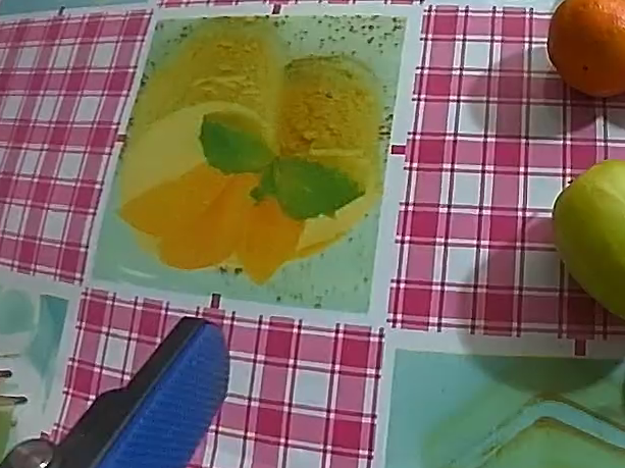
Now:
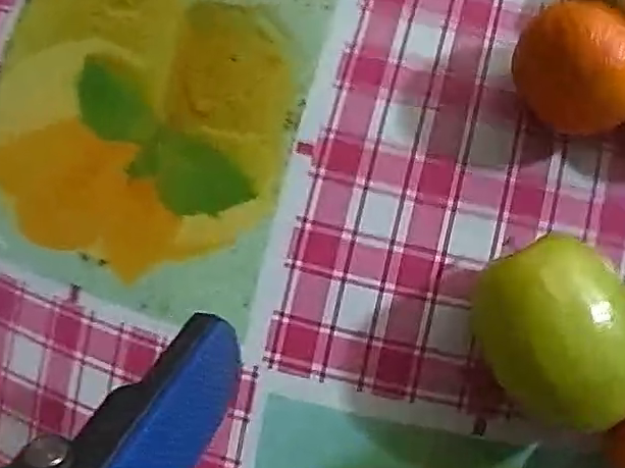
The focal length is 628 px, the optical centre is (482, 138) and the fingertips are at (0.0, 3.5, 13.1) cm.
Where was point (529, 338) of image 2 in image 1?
[603, 237]
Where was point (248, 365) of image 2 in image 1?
[374, 329]
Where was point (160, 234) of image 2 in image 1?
[286, 238]
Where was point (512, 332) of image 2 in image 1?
[588, 237]
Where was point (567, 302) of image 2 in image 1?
out of view
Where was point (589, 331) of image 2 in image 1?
out of view
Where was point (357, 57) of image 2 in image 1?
[427, 76]
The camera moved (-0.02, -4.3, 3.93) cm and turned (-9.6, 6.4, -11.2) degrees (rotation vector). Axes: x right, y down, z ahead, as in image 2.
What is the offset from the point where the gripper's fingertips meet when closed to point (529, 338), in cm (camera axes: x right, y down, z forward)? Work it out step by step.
Same point in image 1: (603, 237)
Lens distortion: small
Without the rotation = (603, 237) rotated by (9.6, -6.4, 11.2) degrees = (520, 145)
Shift in y = 145 - 338 = -193 px
Pixels from centre = 145 - 138 = 7 px
Depth = (focal length * move down - pixels from centre * move ahead) / shift = (628 * (-4.3) - 7 * 3.93) / (-193) = (-2700.4 - 27.51) / (-193) = -2727.91 / (-193) = 14.1 cm
Right of the camera: about 1.1 cm
Down from the camera: about 4.7 cm
From the fingertips = (right, down, depth) - fingertips = (1.1, 4.7, 14.1) - (0.0, 3.5, 13.1) = (1.1, 1.2, 1.0) cm
Between the fingers? maybe
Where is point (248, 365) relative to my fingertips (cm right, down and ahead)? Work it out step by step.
Same point in image 1: (374, 329)
Lens distortion: too large to triangulate
Depth by eye: about 15.5 cm
Right of the camera: about -6.4 cm
Down from the camera: about 6.2 cm
From the fingertips = (right, down, depth) - fingertips = (-6.4, 6.2, 15.5) - (0.0, 3.5, 13.1) = (-6.4, 2.7, 2.4) cm
Between the fingers? no
